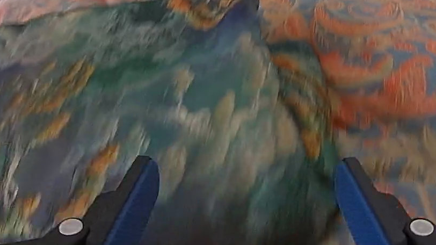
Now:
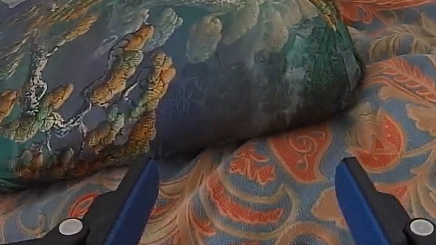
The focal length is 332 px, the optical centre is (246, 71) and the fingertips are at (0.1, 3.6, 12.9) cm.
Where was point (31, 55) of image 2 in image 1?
[6, 147]
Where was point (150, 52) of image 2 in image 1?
[112, 179]
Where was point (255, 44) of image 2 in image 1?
[218, 187]
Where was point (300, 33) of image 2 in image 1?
[268, 178]
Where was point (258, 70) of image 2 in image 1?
[217, 215]
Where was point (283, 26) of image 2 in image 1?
[252, 167]
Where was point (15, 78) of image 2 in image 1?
out of view
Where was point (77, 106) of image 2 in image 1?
[43, 219]
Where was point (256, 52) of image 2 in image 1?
[217, 197]
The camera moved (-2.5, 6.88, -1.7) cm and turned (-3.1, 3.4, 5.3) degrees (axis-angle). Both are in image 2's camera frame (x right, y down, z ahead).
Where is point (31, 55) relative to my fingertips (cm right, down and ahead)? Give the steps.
In image 1: (6, 147)
Lens distortion: too large to triangulate
Depth by eye ≈ 19.5 cm
Right of the camera ≈ -14.9 cm
Down from the camera ≈ -1.1 cm
From the fingertips = (right, down, depth) - fingertips = (-14.9, -1.1, 19.5) - (0.1, 3.6, 12.9) = (-15.0, -4.7, 6.6) cm
Between the fingers? no
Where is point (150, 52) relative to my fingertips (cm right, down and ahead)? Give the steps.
In image 1: (112, 179)
Lens distortion: too large to triangulate
Depth by eye ≈ 18.6 cm
Right of the camera = (x - centre x) · depth / focal length = (150 - 246) · 18.6 / 332 = -5.4 cm
Down from the camera = (y - centre y) · depth / focal length = (52 - 71) · 18.6 / 332 = -1.1 cm
From the fingertips = (right, down, depth) - fingertips = (-5.4, -1.1, 18.6) - (0.1, 3.6, 12.9) = (-5.5, -4.7, 5.7) cm
Between the fingers? no
